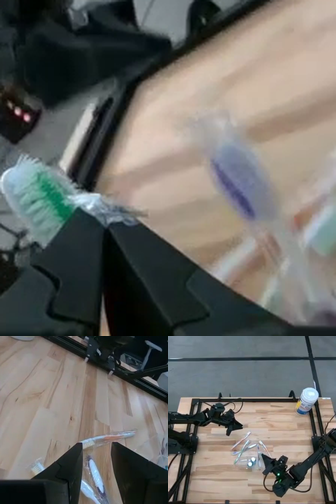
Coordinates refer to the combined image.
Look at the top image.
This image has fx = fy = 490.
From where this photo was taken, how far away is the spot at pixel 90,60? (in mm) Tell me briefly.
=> Its depth is about 312 millimetres.
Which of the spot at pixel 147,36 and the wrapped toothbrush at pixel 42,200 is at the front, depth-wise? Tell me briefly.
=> The wrapped toothbrush at pixel 42,200 is nearer the lens.
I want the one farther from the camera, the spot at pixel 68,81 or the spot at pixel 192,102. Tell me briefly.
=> The spot at pixel 192,102 is further.
